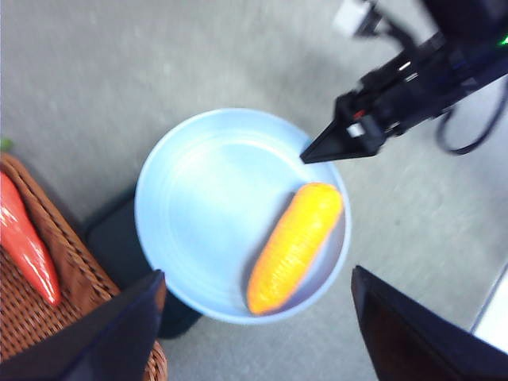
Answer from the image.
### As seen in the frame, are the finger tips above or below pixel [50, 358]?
In the frame, the finger tips are above pixel [50, 358].

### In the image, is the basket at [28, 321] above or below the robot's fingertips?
In the image, the basket at [28, 321] is below the robot's fingertips.

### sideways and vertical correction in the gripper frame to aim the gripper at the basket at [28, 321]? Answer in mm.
Go 223 mm left and 168 mm down.

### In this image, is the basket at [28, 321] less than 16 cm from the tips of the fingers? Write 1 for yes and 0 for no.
0

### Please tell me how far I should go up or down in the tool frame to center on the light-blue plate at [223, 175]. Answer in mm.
You'd move 61 mm down.

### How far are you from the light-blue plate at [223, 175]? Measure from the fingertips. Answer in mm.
Roughly 313 mm.

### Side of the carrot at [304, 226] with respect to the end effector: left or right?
For the carrot at [304, 226], it's right.

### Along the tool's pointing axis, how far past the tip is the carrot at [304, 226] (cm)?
That'd be 21.6 cm.

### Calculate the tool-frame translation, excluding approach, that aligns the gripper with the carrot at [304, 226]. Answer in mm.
Move the gripper 43 mm right and 87 mm down.

